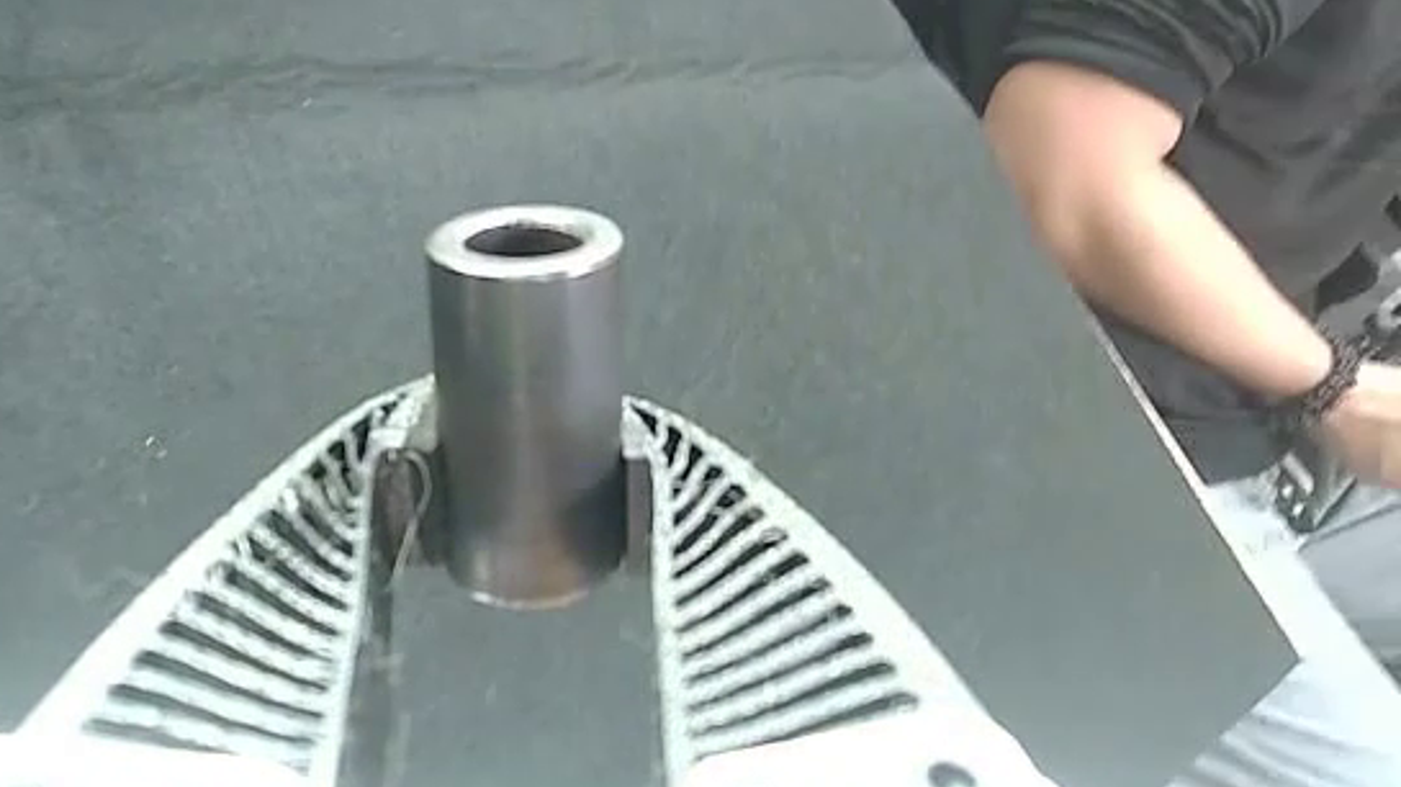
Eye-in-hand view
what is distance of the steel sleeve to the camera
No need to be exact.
116mm from the camera.

